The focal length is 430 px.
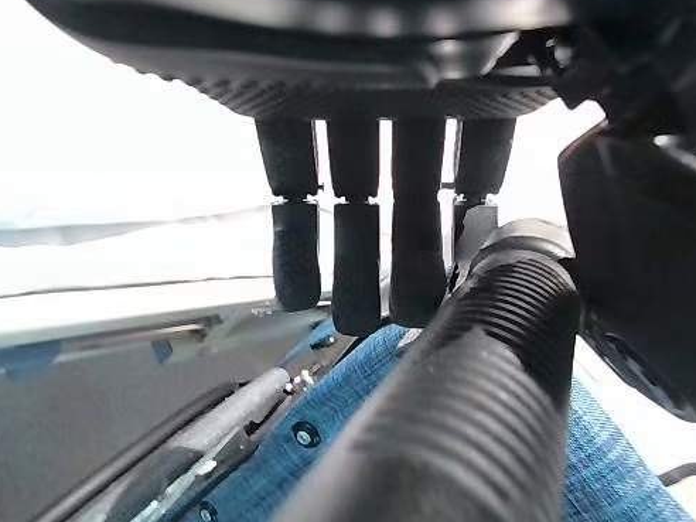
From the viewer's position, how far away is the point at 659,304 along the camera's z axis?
0.06 m

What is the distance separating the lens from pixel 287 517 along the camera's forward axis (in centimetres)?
4.6

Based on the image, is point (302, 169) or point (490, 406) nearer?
point (490, 406)

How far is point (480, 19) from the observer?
0.158 feet

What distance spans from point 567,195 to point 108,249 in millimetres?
303

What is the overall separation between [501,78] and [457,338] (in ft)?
0.12

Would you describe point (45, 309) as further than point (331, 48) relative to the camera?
Yes

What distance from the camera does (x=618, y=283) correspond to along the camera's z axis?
6.3 centimetres

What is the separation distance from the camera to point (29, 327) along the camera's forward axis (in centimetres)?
27.5

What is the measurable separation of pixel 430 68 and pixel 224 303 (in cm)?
33.8

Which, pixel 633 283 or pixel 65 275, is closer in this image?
pixel 633 283

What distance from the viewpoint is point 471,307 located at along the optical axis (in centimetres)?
6.8

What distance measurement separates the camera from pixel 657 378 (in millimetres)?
64

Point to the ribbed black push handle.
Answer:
[460,408]

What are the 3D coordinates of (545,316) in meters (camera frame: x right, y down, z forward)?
(0.032, 0.009, 0.066)

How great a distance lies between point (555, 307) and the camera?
0.07 metres

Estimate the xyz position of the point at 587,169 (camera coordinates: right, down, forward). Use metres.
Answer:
(0.034, -0.013, 0.058)

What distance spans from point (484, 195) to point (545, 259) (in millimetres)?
48
